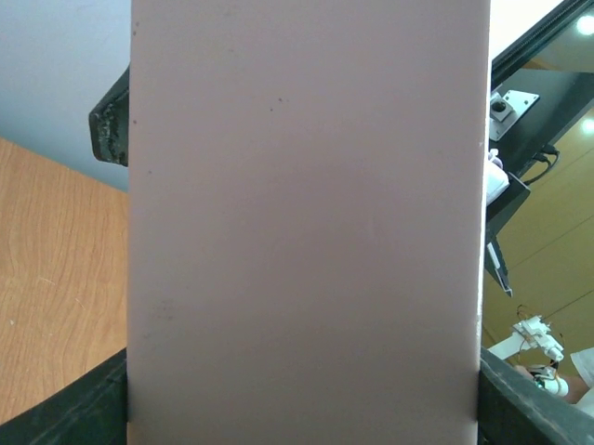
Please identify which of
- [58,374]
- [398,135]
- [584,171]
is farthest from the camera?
[584,171]

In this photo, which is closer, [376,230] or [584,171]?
[376,230]

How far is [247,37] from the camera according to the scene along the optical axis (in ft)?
0.223

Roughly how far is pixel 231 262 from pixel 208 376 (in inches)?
0.89

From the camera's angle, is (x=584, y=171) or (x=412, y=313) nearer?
(x=412, y=313)

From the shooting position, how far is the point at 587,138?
2.433 metres

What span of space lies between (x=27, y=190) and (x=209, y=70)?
1.602 feet

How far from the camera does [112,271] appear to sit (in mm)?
461

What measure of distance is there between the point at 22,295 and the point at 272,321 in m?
0.396

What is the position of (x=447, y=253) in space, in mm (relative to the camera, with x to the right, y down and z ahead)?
(28, 6, 67)

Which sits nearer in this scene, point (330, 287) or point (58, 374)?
point (330, 287)

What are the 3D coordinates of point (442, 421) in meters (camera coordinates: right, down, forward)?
(0.025, 0.034, 0.062)

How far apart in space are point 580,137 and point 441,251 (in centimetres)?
308.7

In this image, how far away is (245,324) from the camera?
0.228ft

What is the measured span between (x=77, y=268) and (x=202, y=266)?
432 millimetres

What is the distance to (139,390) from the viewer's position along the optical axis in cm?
6.4

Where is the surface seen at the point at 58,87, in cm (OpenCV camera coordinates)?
(-33.3, -18.8, 49.8)

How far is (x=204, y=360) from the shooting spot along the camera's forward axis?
0.070 meters

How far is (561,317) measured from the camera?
7.852 ft

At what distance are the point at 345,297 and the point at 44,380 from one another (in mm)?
370

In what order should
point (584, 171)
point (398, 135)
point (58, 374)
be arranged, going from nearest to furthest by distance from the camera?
1. point (398, 135)
2. point (58, 374)
3. point (584, 171)

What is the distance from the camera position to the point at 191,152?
0.069m

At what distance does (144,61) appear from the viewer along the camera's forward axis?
0.224ft
